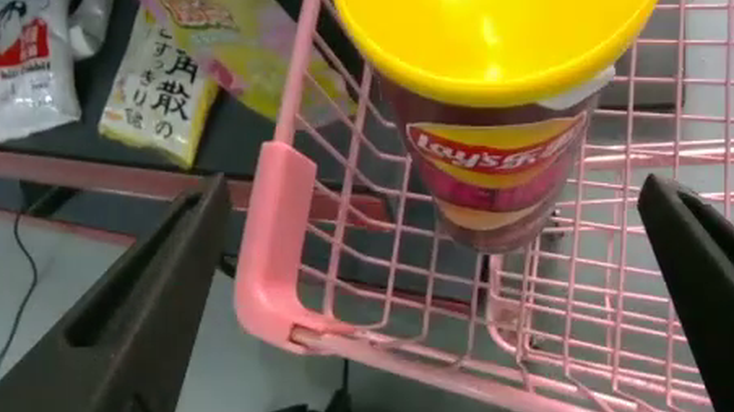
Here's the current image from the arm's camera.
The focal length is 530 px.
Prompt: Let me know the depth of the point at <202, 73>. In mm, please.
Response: About 515 mm.

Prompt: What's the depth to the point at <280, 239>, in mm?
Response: About 213 mm.

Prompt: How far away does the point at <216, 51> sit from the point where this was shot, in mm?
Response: About 421 mm.

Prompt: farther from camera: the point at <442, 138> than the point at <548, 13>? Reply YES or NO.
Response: YES.

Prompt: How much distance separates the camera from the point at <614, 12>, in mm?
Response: About 94 mm.

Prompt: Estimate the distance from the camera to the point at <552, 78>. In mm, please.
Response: About 96 mm.

